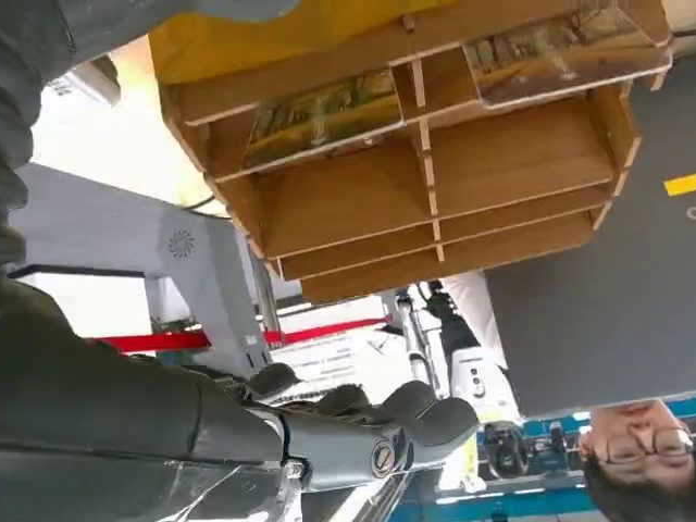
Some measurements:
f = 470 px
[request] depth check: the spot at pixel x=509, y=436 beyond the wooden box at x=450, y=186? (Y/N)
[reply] Y
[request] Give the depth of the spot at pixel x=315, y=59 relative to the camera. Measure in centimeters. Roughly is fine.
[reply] 19 centimeters, roughly.
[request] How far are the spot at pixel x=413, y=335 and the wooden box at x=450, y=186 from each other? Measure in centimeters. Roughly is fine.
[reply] Straight line: 218 centimeters.
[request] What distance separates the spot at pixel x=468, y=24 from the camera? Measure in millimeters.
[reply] It's about 178 millimeters away.
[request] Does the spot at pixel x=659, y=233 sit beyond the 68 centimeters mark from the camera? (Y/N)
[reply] N
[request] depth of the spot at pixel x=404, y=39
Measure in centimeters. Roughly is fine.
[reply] It's 18 centimeters away.
